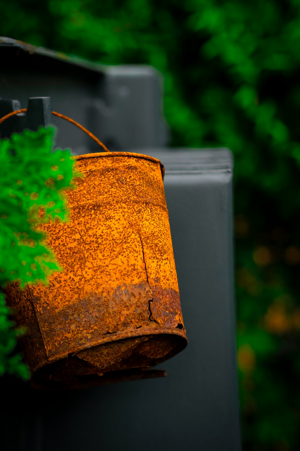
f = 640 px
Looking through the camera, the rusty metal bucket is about 53.1 centimetres away.
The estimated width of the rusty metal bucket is 14.1 centimetres.
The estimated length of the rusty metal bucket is 20.0 centimetres.
